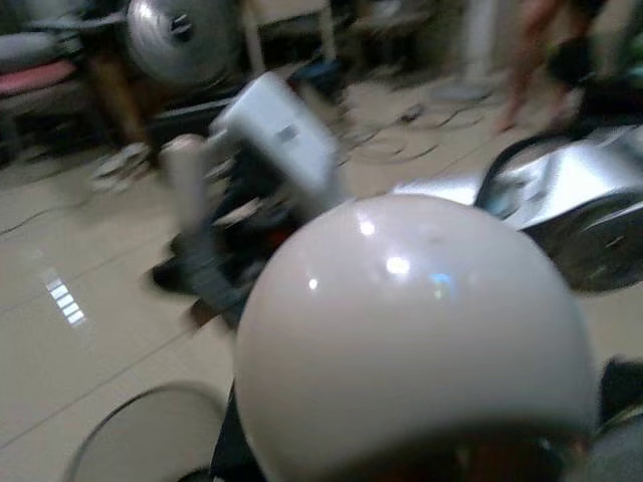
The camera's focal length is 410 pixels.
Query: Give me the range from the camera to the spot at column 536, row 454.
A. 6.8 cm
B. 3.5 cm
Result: A.
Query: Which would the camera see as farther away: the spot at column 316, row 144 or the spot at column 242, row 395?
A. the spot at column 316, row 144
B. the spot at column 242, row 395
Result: A.
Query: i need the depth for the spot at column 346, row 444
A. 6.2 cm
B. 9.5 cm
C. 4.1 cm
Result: A.
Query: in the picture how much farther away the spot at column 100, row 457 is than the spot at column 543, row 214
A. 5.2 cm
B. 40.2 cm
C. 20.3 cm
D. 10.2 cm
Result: B.
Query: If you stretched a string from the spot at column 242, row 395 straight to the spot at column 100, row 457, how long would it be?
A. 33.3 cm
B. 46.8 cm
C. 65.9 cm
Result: C.
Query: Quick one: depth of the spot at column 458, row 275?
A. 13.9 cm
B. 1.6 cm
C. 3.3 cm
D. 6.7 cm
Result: D.
